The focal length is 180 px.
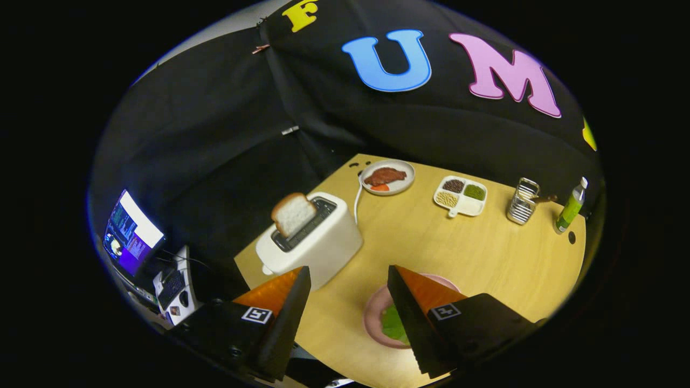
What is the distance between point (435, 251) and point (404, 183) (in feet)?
0.998

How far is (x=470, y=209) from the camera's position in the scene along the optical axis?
1.332ft

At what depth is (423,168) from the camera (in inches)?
25.01

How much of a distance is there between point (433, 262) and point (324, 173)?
2.966 ft

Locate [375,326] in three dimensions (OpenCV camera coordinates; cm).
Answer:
(5.2, 28.6, 26.3)

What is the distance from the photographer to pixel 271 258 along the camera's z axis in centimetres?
28.1

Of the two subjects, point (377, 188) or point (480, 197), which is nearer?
point (480, 197)

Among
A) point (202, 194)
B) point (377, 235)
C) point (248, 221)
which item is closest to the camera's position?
point (377, 235)

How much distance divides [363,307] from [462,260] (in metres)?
0.255

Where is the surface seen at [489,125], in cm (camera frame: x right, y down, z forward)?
(44.8, -27.8, 38.2)

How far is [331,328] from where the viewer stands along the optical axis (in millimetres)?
286

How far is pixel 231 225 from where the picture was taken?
79.2 centimetres

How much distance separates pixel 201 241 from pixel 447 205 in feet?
3.652

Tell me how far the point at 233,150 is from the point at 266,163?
0.684 ft

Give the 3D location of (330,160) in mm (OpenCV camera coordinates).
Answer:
(-116, -284, 1043)

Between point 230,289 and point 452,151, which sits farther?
point 230,289

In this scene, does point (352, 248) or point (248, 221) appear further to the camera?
point (248, 221)

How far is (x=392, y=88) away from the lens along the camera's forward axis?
19.58 inches

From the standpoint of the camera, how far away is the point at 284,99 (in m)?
0.774

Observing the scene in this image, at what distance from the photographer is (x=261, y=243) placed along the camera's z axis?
313 mm

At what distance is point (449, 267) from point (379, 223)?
0.238 metres

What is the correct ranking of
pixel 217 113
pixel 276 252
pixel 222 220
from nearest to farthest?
pixel 276 252 → pixel 217 113 → pixel 222 220

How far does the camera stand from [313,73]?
606 mm
